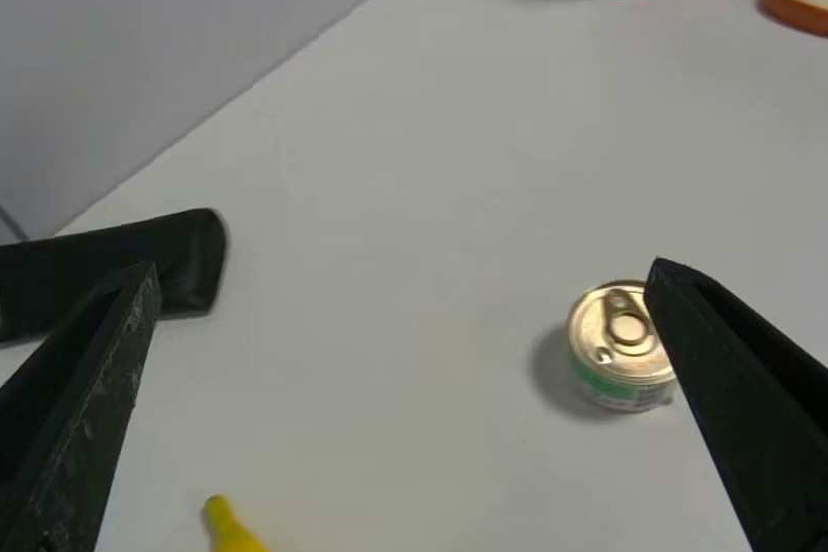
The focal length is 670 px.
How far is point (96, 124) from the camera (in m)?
0.517
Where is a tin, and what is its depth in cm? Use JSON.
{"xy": [621, 359], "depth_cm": 34.3}
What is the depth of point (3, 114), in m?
0.465
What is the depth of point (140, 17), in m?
0.501
